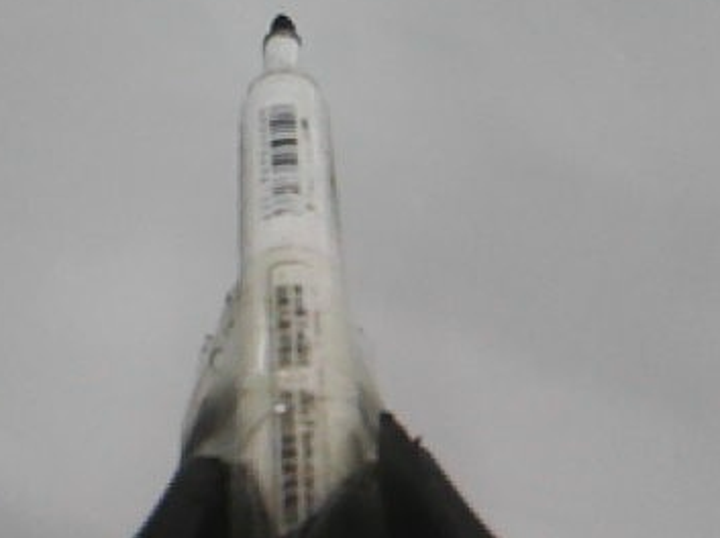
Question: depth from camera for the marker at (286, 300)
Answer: Depth: 12.9 cm.

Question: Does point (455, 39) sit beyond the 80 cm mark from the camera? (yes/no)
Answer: No

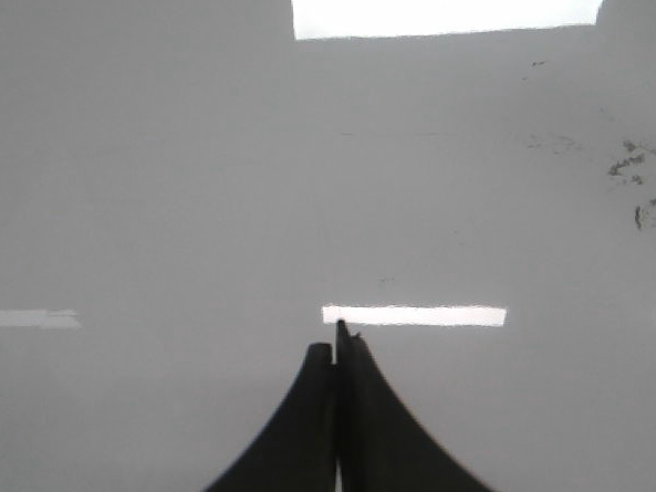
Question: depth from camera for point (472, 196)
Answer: Depth: 33.5 cm.

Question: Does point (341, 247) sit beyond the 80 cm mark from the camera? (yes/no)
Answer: No

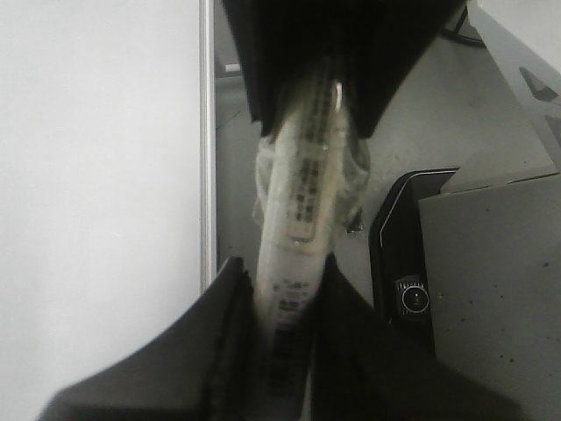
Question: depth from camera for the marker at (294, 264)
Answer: Depth: 10.6 cm.

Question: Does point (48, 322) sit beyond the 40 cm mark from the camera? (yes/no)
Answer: No

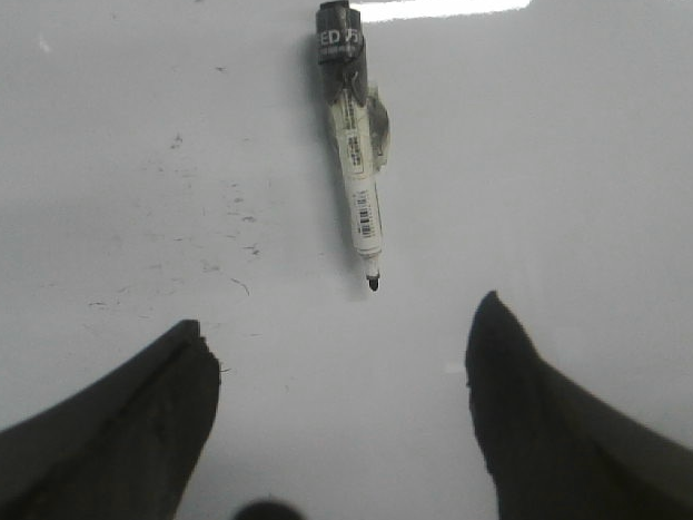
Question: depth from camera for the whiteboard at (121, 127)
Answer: Depth: 25.6 cm.

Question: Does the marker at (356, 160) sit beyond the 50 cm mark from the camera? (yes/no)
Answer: No

